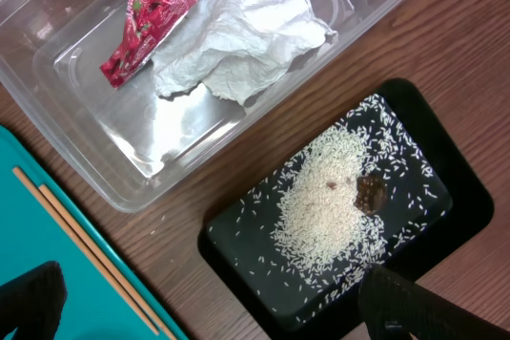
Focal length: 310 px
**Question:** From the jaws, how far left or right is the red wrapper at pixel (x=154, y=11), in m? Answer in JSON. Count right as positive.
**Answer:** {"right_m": -0.053}

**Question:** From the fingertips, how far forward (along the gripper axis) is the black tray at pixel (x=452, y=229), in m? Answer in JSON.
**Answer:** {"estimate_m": 0.214}

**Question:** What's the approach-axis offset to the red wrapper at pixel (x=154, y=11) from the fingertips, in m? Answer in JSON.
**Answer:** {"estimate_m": 0.246}

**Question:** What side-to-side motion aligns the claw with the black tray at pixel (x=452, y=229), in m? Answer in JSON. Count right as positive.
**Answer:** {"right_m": 0.271}

